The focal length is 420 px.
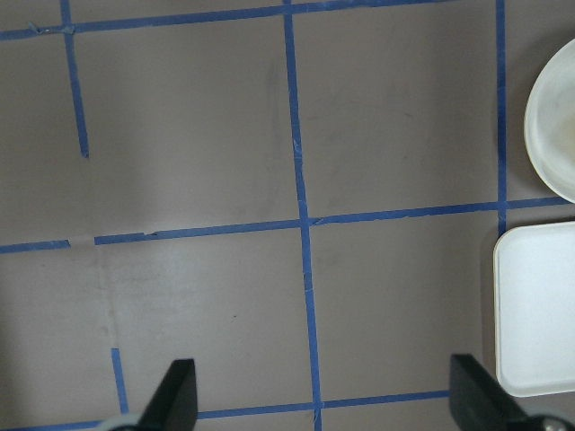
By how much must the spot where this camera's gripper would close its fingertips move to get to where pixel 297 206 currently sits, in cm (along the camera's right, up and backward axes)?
(-0.2, 6.8, -33.9)

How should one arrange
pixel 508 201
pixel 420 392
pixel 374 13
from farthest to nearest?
1. pixel 420 392
2. pixel 508 201
3. pixel 374 13

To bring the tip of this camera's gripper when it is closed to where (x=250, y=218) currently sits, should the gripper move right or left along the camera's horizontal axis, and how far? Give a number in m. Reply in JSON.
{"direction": "left", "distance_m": 0.059}

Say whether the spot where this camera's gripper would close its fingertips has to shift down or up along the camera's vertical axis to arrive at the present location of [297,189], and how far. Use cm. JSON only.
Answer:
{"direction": "up", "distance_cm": 8.9}

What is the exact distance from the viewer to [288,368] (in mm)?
532

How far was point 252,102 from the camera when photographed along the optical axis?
47.8cm

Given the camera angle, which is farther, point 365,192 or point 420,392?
point 420,392

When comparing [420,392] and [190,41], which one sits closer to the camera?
[190,41]

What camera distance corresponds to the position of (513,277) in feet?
1.689

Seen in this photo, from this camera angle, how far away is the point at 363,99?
0.479m

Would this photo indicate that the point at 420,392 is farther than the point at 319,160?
Yes

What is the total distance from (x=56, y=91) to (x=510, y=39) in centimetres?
51.8

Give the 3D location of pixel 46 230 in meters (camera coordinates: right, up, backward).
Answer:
(-0.290, -0.018, -0.498)

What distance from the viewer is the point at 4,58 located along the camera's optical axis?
0.466 meters

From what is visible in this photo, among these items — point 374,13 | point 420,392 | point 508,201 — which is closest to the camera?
point 374,13

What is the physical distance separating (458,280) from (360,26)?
0.323 metres

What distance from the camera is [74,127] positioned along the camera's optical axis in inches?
18.86

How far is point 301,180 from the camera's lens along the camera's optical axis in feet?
1.619

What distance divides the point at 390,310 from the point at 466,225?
139 millimetres

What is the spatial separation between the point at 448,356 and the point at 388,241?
17.3 cm

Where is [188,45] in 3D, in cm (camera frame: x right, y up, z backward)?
(-11.3, 19.0, -46.6)

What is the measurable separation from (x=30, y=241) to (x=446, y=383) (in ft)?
1.796

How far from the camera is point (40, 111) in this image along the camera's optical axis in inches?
18.72

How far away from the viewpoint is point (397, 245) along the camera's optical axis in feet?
1.667

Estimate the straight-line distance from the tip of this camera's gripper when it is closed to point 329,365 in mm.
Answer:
397

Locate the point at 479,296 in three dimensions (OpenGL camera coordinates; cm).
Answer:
(23.7, -10.1, -52.1)

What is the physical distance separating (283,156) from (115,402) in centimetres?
38.1
